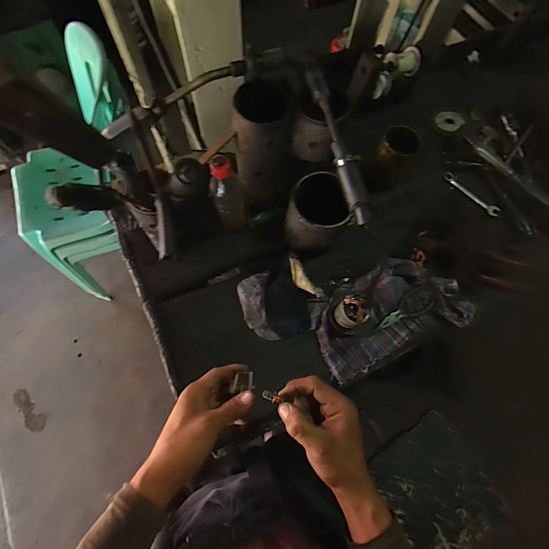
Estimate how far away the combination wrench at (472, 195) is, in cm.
68.2
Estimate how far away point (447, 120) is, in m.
0.73
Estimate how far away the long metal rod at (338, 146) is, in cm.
41.3
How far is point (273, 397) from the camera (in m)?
0.34
